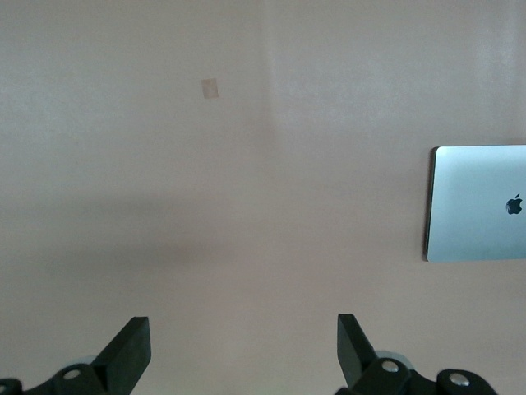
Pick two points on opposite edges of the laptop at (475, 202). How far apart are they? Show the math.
Physical size ≈ 21.0 cm
Endpoints: (475, 146), (475, 260)
Size in pixels = 260 - 146 = 114 px
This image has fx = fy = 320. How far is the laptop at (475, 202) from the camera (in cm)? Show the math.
Distance from the camera = focal length * physical size / size in pixels = 320 * 21.0 / 114 = 58.9 cm
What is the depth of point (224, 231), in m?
0.560
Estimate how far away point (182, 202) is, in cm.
54.6
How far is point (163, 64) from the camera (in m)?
0.502
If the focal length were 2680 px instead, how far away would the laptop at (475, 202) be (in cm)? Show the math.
Distance from the camera = focal length * physical size / size in pixels = 2680 * 21.0 / 114 = 493.7 cm
